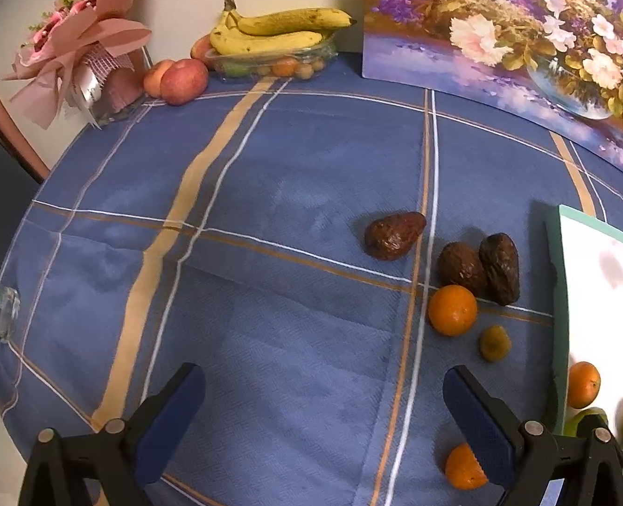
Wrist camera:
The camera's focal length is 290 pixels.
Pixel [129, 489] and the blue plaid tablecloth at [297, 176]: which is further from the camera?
the blue plaid tablecloth at [297, 176]

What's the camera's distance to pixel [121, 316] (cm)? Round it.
21 cm

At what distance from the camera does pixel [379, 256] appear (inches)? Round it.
8 in

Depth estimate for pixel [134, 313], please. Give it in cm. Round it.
21 cm

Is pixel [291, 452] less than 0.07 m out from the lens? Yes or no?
no

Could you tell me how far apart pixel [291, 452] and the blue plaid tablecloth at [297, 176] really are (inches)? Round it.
9 in

